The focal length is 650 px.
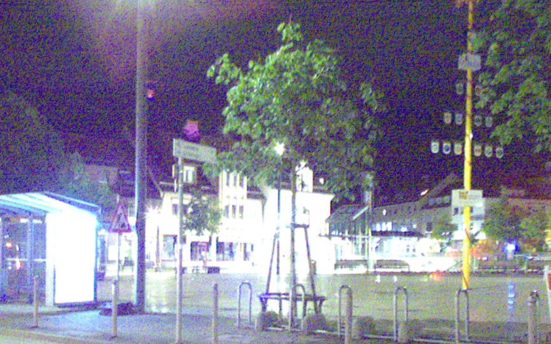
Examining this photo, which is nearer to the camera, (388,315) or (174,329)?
(174,329)

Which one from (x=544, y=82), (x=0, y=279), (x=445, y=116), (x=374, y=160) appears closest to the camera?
(x=544, y=82)

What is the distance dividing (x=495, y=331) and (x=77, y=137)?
45.4m

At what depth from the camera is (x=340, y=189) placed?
1362cm

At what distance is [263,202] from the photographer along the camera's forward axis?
6147cm

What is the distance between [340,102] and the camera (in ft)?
37.7

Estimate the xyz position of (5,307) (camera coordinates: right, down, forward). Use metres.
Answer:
(-6.71, 3.25, 15.28)

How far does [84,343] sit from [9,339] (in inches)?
64.6

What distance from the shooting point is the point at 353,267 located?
131 ft

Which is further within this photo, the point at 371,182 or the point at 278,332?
the point at 371,182

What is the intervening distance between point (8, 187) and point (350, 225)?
25.4m

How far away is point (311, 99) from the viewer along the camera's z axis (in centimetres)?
1295

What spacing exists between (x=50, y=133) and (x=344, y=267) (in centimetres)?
1879

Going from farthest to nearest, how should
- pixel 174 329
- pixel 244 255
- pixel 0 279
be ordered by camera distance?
pixel 244 255, pixel 0 279, pixel 174 329

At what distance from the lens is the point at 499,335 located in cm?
1095

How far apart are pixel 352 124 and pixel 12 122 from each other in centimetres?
2615

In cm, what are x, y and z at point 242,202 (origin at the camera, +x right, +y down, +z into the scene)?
(-297, 262, 5895)

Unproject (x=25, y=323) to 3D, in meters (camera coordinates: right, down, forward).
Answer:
(-4.79, 2.82, 11.86)

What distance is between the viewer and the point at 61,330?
35.5ft

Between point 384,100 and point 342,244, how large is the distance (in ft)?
119

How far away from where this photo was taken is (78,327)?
449 inches

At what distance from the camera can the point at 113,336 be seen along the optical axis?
10.0m

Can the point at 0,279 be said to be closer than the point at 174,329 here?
No
